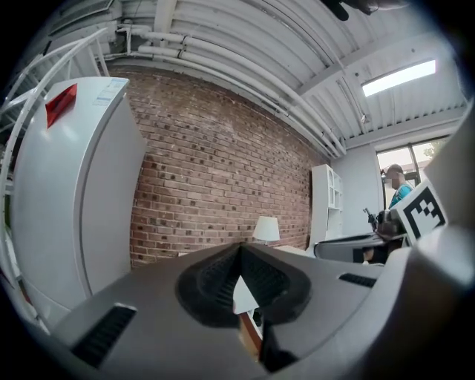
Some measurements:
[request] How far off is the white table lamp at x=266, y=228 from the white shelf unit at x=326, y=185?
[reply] ~50 inches
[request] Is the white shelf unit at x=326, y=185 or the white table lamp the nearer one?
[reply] the white table lamp
